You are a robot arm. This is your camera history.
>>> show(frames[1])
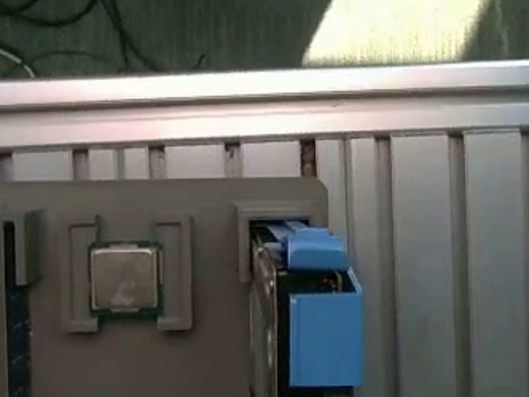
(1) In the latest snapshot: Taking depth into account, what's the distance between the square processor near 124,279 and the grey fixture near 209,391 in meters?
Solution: 0.074
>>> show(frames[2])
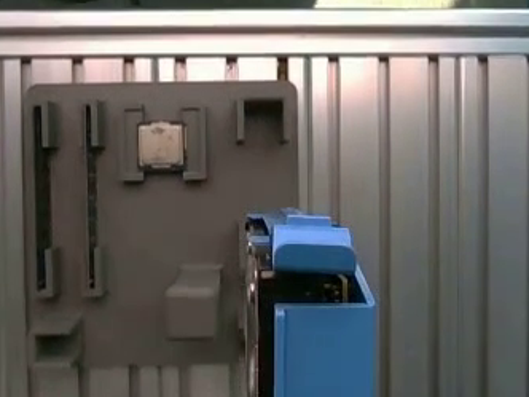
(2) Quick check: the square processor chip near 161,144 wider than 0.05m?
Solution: no
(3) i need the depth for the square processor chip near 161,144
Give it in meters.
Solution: 0.471
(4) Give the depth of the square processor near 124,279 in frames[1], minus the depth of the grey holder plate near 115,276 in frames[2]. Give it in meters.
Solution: -0.172
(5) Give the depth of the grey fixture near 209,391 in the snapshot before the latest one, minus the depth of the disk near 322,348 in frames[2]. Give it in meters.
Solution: 0.210
